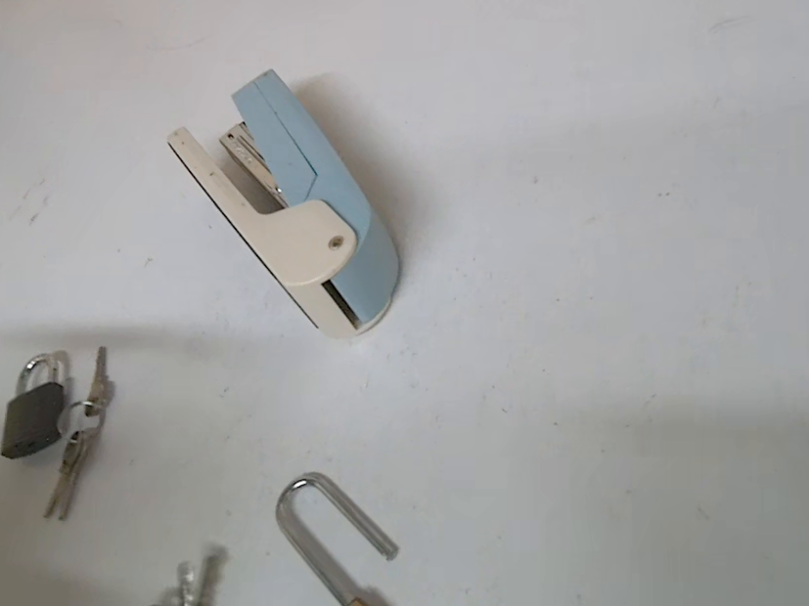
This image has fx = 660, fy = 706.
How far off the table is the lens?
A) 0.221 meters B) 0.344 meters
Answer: A
